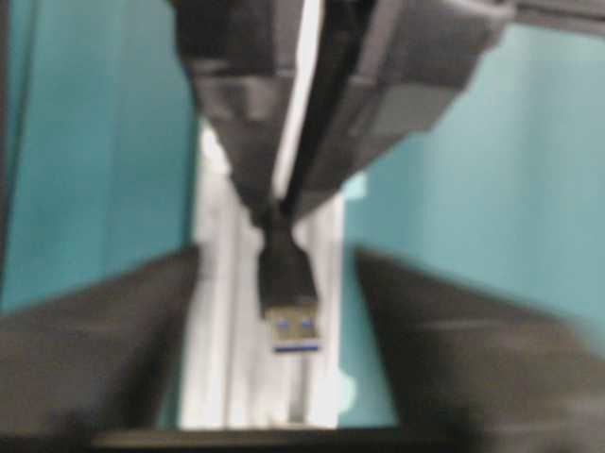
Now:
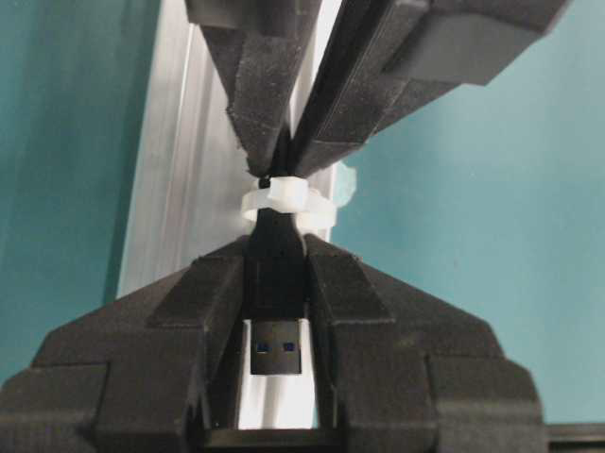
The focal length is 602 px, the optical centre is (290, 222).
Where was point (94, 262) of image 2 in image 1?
out of view
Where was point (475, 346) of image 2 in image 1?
on the gripper
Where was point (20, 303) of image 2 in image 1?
out of view
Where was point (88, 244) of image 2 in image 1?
out of view
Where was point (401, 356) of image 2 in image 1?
on the gripper
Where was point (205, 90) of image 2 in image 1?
[229, 339]
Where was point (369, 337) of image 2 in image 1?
on the gripper
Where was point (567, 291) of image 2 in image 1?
out of view
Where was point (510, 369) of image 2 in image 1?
on the gripper
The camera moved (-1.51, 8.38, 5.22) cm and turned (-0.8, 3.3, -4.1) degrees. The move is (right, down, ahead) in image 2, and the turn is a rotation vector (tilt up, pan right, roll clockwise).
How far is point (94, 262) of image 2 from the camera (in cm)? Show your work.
In image 1: out of view, so can't triangulate
Depth ≈ 19.7 cm
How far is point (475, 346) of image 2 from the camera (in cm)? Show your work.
In image 1: it moves with the camera, so can't triangulate
Depth ≈ 8.2 cm
